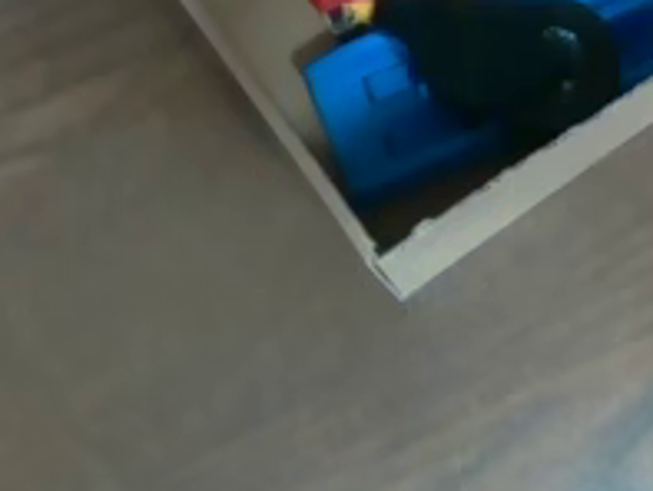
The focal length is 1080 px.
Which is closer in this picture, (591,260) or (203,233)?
(591,260)

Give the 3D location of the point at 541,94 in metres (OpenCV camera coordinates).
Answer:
(0.072, -0.050, 0.360)

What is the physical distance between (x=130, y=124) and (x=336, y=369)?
0.123 metres

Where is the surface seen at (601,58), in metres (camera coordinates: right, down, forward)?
(0.092, -0.062, 0.358)

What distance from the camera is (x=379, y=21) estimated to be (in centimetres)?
38.6

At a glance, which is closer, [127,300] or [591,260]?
[591,260]

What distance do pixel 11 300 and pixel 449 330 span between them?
0.546 ft

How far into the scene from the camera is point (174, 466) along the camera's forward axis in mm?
405

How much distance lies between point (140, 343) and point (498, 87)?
164mm

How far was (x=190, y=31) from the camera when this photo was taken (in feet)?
1.420

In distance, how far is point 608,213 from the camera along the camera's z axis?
39.5 cm

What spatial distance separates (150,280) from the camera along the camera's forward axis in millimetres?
419

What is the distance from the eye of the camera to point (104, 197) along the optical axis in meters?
0.427

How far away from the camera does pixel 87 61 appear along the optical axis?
1.435ft

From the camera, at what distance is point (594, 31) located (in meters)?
0.359

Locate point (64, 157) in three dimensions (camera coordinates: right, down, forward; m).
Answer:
(-0.098, -0.032, 0.432)

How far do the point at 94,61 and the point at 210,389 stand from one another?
0.442 feet

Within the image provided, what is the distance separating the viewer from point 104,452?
41.1 cm

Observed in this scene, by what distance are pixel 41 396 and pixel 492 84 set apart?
0.204 metres

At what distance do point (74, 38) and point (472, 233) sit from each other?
0.591 ft
